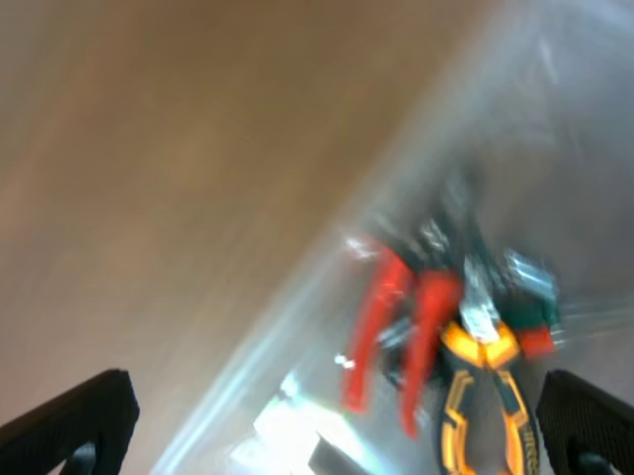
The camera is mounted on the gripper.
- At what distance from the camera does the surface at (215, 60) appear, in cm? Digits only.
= 31.5
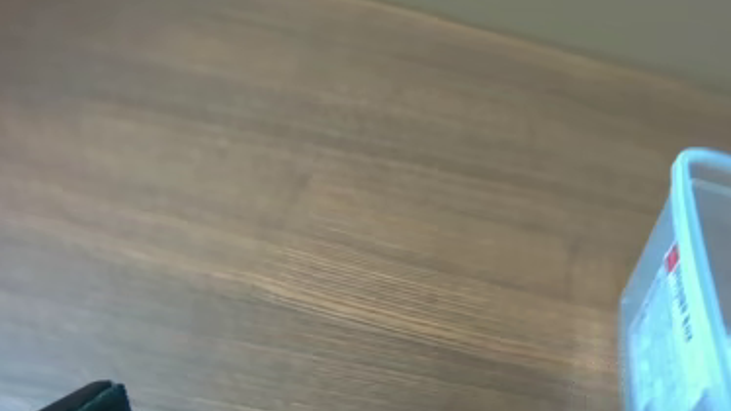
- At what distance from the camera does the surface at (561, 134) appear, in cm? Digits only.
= 47.1
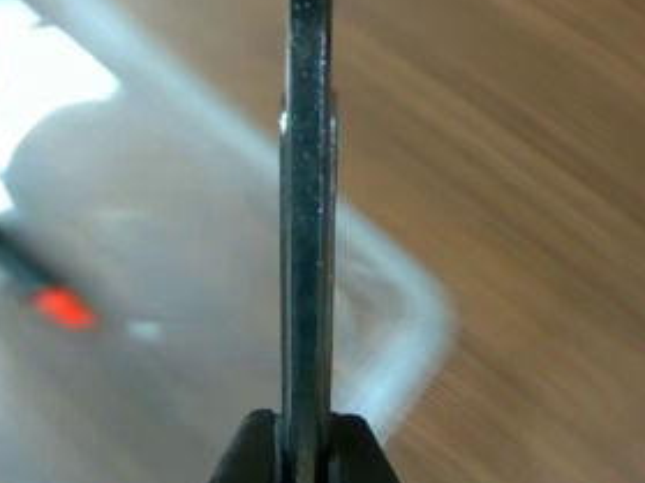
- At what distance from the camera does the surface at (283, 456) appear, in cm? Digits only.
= 8.4
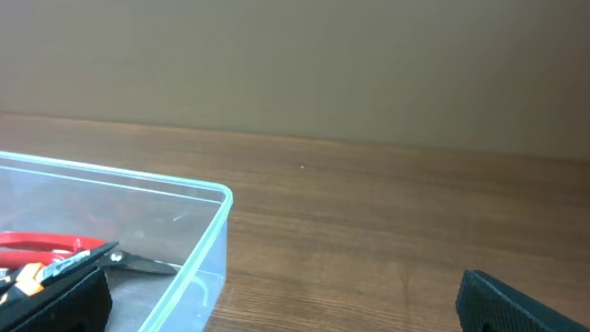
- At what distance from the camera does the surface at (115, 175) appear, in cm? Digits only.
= 32.7
